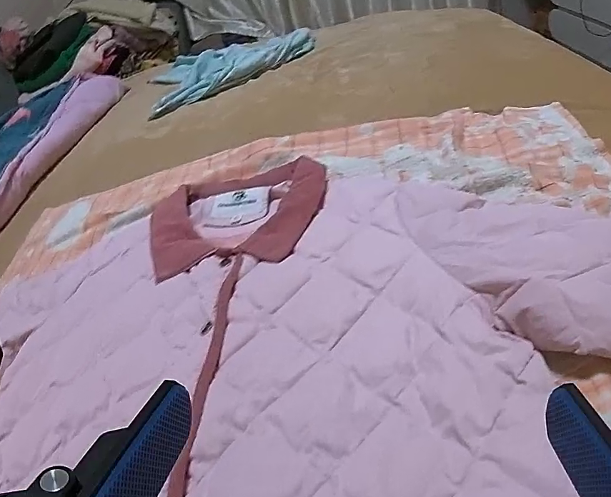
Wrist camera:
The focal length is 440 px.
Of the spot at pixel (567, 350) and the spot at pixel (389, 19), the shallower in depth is the spot at pixel (567, 350).
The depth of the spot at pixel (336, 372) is 31.7 centimeters.
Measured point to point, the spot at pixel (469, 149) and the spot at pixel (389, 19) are 111.6 centimeters apart.
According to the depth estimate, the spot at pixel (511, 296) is 30.6 centimeters from the camera.
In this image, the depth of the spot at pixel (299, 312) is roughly 38.0 centimeters.
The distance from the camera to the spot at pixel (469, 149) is 55.0 centimeters.
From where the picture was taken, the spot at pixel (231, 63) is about 110.0 centimeters away.
